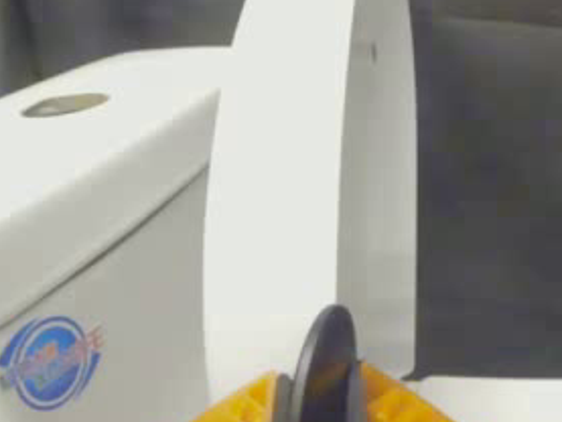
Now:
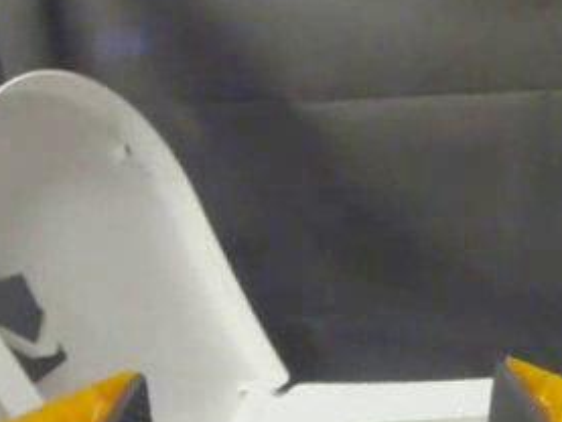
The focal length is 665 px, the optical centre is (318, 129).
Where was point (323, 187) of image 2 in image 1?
[454, 122]
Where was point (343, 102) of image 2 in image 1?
[499, 25]
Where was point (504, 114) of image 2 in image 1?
out of view
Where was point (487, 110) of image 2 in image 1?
out of view
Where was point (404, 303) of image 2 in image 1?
[521, 263]
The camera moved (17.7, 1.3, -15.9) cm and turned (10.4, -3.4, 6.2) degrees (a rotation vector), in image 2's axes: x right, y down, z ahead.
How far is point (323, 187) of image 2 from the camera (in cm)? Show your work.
In image 1: (454, 122)
Lens distortion: too large to triangulate
Depth ≈ 81.2 cm
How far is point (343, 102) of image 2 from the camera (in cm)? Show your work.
In image 1: (499, 25)
Lens distortion: too large to triangulate
Depth ≈ 79.2 cm
